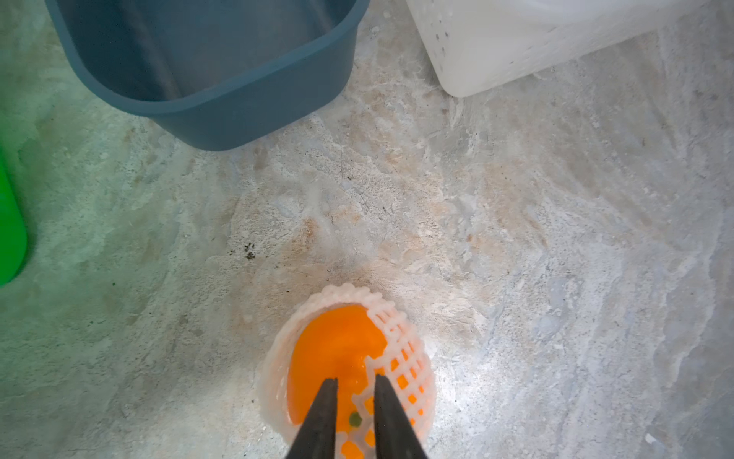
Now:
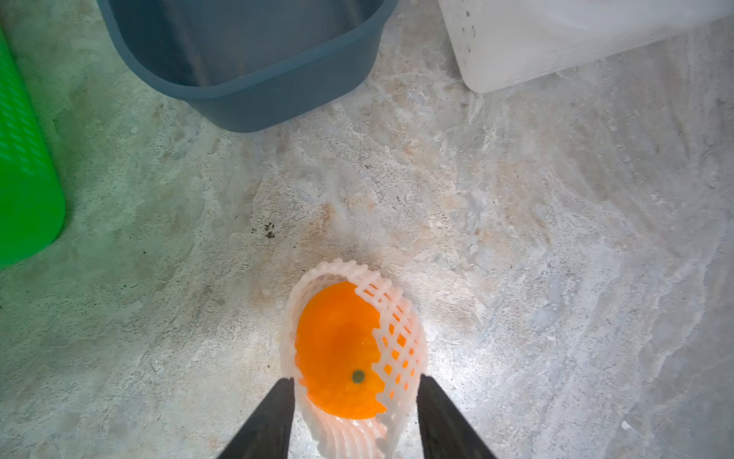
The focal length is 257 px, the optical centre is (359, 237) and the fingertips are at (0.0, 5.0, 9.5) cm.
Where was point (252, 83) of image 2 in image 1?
[218, 94]
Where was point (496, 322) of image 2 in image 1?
[498, 333]
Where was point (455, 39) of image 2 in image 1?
[430, 46]
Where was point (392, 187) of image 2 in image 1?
[377, 197]
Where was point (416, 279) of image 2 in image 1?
[409, 292]
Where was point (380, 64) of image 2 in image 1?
[357, 76]
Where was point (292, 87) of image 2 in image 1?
[264, 99]
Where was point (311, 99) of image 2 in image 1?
[287, 112]
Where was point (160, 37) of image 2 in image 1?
[128, 60]
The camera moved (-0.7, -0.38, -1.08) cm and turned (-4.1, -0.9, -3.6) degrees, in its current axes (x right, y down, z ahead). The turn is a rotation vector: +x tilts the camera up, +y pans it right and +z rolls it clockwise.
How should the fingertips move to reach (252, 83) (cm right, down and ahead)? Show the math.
In image 1: (218, 94)
Lens distortion: small
With the camera's turn undone = (218, 94) rotated by (4.1, 0.9, 3.6) degrees = (227, 61)
Parallax in x = 227 - 252 = -25 px
Pixels from centre = 227 - 359 = -132 px
Depth = (focal length · move right - pixels from centre · move ahead) / parallax = (257 · (-0.7) - (-132) · (-1.08)) / (-25) = (-179.9 - 142.56) / (-25) = -322.46 / (-25) = 12.9 cm
Right of the camera ≈ -5.4 cm
Down from the camera ≈ -7.3 cm
Offset = (right, down, depth) - fingertips = (-5.4, -7.3, 12.9) - (0.0, 5.0, 9.5) = (-5.4, -12.3, 3.4) cm
If I closed now, would that point be between the fingertips? no
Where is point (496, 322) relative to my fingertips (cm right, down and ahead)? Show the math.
In image 1: (498, 333)
Lens distortion: small
With the camera's turn undone = (498, 333) rotated by (4.1, 0.9, 3.6) degrees = (494, 322)
Parallax in x = 494 - 496 = -2 px, too small to triangulate
Estimated depth ≈ 18.9 cm
Right of the camera ≈ 10.1 cm
Down from the camera ≈ 5.9 cm
Offset = (right, down, depth) - fingertips = (10.1, 5.9, 18.9) - (0.0, 5.0, 9.5) = (10.1, 0.9, 9.4) cm
If I closed now, would that point be between the fingertips? no
